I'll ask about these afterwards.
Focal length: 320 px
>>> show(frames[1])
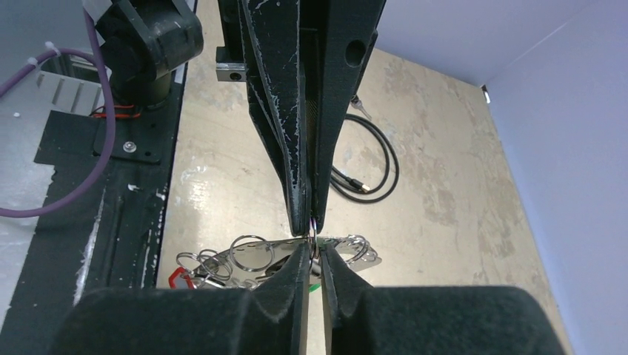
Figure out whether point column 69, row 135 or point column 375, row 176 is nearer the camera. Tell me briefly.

Point column 69, row 135, by the look of it.

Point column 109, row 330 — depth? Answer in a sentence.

The camera is 1.2 inches from point column 109, row 330.

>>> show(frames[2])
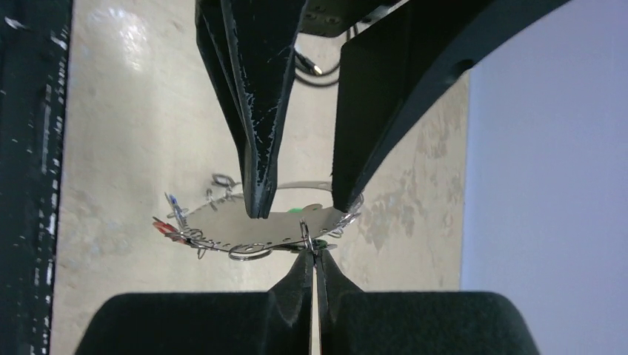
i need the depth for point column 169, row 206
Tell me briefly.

Roughly 14.0 inches from the viewpoint.

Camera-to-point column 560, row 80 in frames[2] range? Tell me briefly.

Maybe 24.0 inches.

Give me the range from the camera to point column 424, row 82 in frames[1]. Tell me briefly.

Somewhere near 28.7 inches.

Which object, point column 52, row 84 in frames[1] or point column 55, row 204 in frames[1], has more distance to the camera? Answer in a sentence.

Point column 52, row 84 in frames[1] is further.

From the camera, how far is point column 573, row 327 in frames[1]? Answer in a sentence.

The camera is 24.1 inches from point column 573, row 327 in frames[1].

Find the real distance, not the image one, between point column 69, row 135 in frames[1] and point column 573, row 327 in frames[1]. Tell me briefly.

About 34.4 inches apart.

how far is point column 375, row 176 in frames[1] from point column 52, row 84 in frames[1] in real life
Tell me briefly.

Best guess: 17.6 inches.

